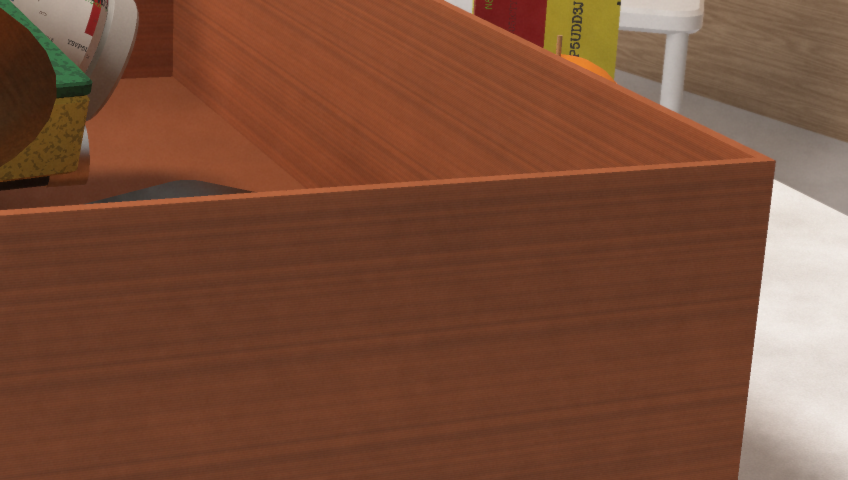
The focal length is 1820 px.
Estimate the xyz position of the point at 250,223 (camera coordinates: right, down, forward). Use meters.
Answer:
(-0.043, -0.004, 0.454)

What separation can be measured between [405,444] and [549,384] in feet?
0.146

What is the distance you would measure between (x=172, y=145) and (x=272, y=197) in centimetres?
47.9

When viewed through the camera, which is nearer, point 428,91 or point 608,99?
point 608,99

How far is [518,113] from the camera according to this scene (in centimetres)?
65.1

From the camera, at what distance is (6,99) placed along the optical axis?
1.901 ft

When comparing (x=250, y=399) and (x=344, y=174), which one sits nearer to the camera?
(x=250, y=399)

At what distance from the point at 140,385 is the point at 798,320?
360mm

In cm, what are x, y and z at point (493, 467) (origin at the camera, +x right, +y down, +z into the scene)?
(1.9, 6.3, 50.7)

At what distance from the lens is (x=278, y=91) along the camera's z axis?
2.924 feet

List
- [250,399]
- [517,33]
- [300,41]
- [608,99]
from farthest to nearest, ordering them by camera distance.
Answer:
1. [517,33]
2. [300,41]
3. [608,99]
4. [250,399]

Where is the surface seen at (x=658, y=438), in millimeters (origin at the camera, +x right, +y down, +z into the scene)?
(68, 57, 527)

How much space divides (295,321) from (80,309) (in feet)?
0.185

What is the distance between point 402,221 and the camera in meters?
0.471

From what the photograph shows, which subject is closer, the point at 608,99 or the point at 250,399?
the point at 250,399

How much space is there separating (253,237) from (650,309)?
12.2 centimetres

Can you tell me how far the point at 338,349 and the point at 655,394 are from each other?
10.1cm

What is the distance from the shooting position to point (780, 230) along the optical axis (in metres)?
0.853

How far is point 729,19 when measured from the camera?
376.9cm

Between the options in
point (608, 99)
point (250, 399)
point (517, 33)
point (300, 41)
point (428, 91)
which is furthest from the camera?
point (517, 33)

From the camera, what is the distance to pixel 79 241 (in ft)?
1.437

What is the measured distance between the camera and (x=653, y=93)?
3867mm

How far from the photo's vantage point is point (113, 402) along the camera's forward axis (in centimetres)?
45.5
